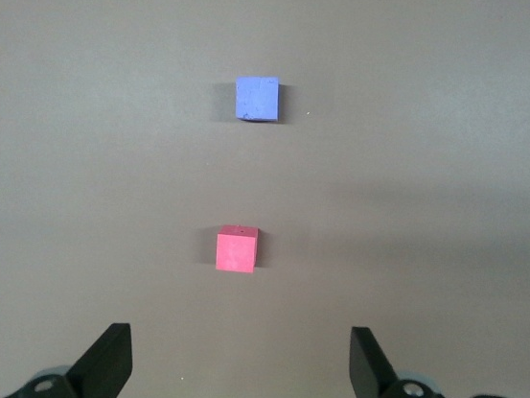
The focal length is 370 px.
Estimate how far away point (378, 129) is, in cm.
59.7
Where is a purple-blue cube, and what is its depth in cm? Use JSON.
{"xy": [256, 92], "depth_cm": 53.8}
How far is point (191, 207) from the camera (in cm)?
63.4
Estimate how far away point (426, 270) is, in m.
0.636
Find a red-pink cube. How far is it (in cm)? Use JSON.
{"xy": [237, 241], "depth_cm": 58.1}
